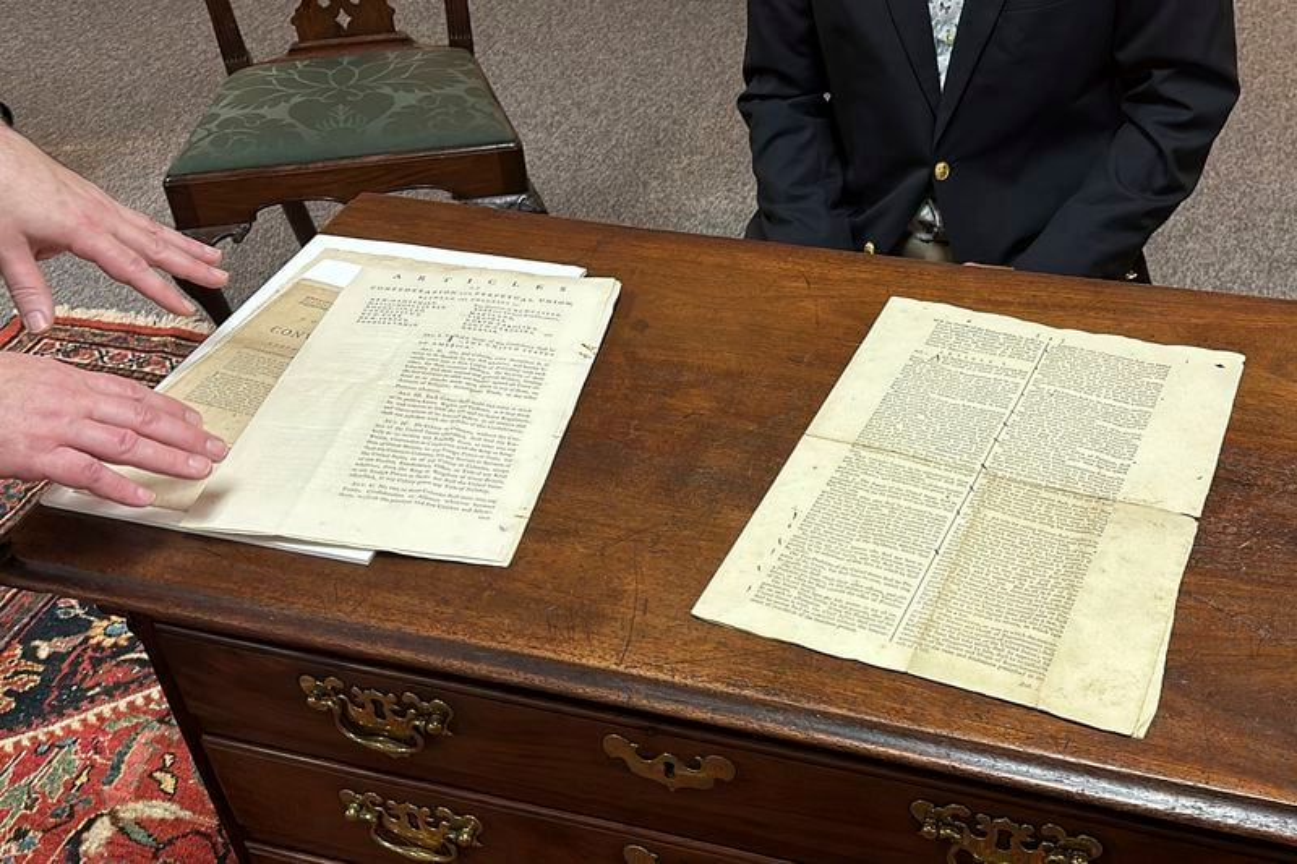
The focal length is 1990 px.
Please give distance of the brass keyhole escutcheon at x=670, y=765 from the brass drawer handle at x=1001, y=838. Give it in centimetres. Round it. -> 24 centimetres
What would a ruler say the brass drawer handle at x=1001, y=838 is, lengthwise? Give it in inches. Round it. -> 5 inches
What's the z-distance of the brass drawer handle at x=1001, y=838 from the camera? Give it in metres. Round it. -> 1.35 metres
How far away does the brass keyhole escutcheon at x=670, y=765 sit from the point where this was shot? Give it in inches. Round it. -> 56 inches
